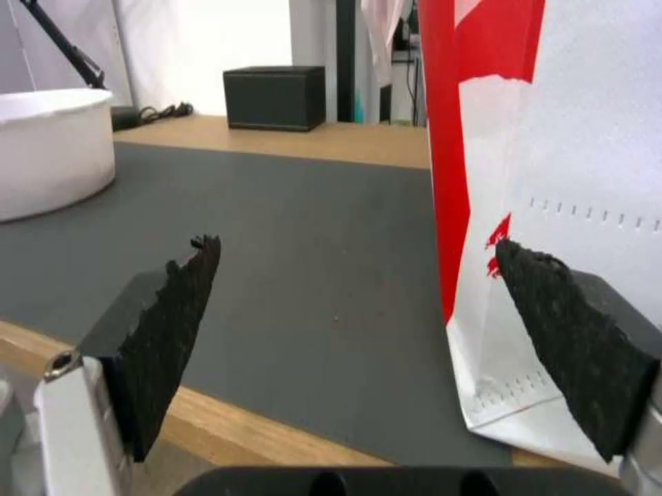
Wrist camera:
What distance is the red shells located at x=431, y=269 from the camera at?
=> I don't see the red shells anywhere in the frame.
At which pixel can you see the bag, and how far away, in cm?
=> x=552, y=172, 14.3 cm
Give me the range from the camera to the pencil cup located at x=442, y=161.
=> I don't see any pencil cup in this image.
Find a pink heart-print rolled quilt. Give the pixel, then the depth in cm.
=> No pink heart-print rolled quilt in view, so I can't say.
Find the distance between the point at x=78, y=223 and the camera.
=> roughly 41.5 cm
